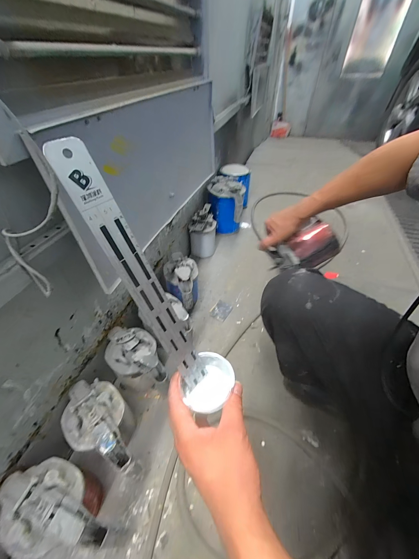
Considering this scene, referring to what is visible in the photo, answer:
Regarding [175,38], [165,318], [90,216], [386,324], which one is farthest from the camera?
[175,38]

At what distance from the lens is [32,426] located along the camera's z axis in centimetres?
40.2

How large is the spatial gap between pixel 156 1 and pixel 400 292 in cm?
100.7

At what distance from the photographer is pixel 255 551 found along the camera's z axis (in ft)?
0.579

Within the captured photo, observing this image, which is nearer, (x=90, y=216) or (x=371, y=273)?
(x=90, y=216)

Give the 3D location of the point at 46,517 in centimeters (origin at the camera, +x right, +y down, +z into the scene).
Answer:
(-23.4, 34.2, 33.1)

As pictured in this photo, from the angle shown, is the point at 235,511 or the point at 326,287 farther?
the point at 326,287

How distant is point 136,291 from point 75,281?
27.1 cm

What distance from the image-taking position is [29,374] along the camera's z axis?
0.376 metres

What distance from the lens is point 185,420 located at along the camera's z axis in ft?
0.800

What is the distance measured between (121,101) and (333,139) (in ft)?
7.420

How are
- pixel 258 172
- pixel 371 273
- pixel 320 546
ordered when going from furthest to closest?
pixel 258 172, pixel 371 273, pixel 320 546

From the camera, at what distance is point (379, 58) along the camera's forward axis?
1.683m

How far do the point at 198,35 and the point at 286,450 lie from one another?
0.969 metres

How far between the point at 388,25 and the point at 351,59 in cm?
38.1

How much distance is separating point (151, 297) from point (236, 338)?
1.706ft

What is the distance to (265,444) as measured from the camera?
1.674ft

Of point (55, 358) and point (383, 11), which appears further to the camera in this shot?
point (383, 11)

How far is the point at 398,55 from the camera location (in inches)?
69.41

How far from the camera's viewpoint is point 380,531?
283 mm

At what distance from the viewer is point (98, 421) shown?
0.410 metres

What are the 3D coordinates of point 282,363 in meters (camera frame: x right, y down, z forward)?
(0.114, 0.130, 0.357)

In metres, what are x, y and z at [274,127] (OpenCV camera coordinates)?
(0.554, -1.294, 1.956)
